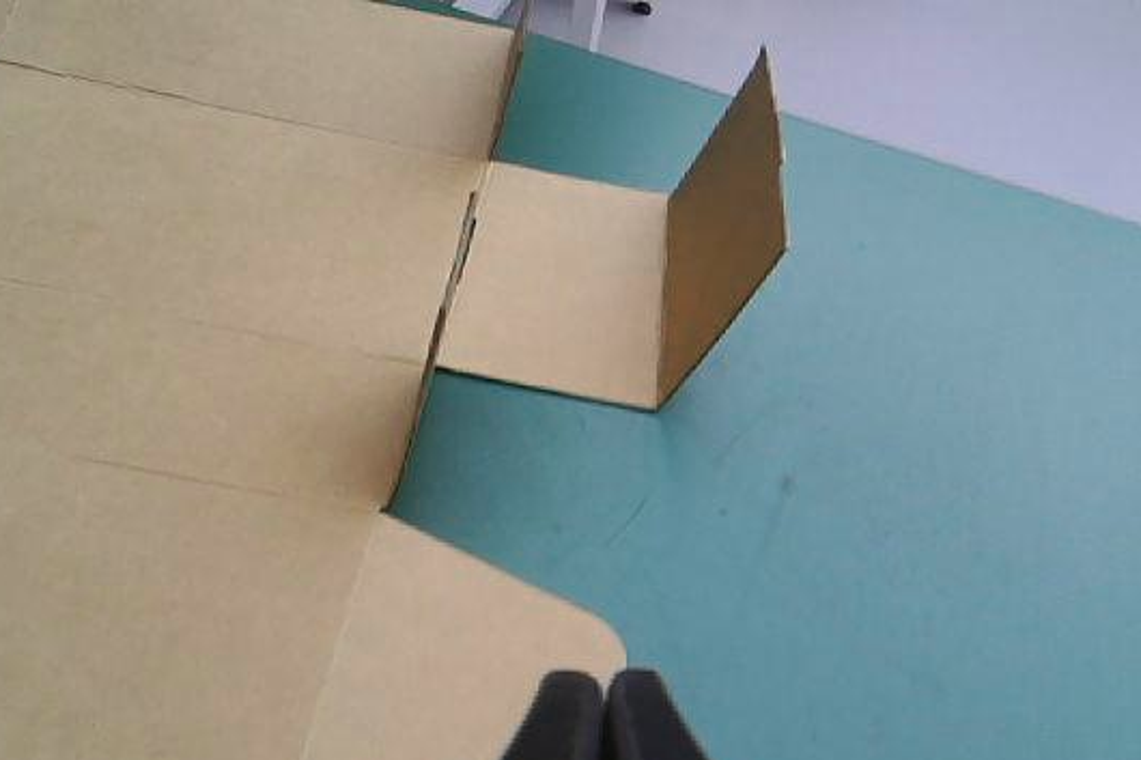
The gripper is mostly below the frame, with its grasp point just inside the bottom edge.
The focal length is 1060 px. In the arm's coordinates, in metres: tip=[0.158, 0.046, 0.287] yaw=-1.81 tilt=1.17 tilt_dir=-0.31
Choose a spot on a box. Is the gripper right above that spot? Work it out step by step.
Box: at (162, 431)
Where the gripper would land: below the picture
Error right in the picture ≈ -0.137 m
Error up in the picture ≈ 0.244 m
Picture right, in the arm's axes = (cos(yaw), sin(yaw)) = (cos(-1.81), sin(-1.81)) = (-0.237, -0.972)
Picture up, in the arm's axes = (-sin(yaw), cos(yaw)) = (0.972, -0.237)
Move = error right × picture right + error up × picture up = -0.137 × (-0.237, -0.972) + 0.244 × (0.972, -0.237) = (0.270, 0.075) m
Target = tip + move = (0.158, 0.046) + (0.270, 0.075) = (0.428, 0.121) m
Distance to move = √(0.270² + 0.075²) = 0.280 m
Lined up (within 0.02 m)? 0.280 ≥ 0.02, so no
